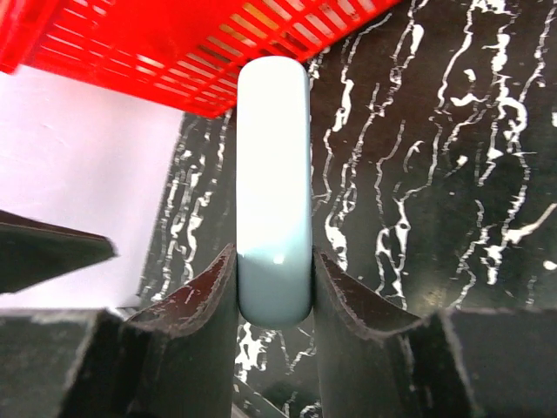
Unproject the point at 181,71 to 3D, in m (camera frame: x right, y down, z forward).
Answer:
(-0.102, -0.143, 0.345)

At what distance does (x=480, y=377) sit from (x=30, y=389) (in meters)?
0.04

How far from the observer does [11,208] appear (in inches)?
16.82

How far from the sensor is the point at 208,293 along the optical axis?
0.09 metres

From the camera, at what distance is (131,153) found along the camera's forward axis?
1.700ft

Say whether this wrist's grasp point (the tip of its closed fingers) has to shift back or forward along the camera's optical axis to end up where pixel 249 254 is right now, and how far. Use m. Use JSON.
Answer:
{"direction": "back", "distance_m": 0.026}

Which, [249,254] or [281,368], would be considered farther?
[281,368]

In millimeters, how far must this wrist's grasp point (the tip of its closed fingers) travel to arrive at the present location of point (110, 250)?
115

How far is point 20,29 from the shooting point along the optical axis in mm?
254

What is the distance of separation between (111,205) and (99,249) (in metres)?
0.35

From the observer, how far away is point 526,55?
239 millimetres

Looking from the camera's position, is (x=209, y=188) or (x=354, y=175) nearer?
(x=354, y=175)

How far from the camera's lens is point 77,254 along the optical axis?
0.640ft

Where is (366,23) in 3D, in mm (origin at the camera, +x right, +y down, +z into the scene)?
(83, -185, 331)

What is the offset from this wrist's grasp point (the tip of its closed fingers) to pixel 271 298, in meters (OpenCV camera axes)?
(-0.002, 0.012, -0.026)

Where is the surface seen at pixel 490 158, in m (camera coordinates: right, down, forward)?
(0.150, -0.039, 0.243)

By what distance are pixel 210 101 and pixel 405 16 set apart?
0.23 m

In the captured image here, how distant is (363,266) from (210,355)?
23.1 centimetres

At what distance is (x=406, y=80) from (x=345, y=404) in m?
0.28

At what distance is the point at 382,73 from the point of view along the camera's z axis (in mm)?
311

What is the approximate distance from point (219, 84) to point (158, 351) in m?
0.37

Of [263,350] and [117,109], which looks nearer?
[263,350]

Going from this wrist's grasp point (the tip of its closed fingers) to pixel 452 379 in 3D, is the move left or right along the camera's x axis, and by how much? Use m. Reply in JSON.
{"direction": "right", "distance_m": 0.020}

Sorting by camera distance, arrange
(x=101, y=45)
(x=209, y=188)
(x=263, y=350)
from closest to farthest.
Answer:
(x=101, y=45) < (x=263, y=350) < (x=209, y=188)

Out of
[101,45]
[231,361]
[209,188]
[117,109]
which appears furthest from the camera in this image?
[117,109]

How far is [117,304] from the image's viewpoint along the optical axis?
551 mm

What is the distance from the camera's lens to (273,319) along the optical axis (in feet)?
0.41
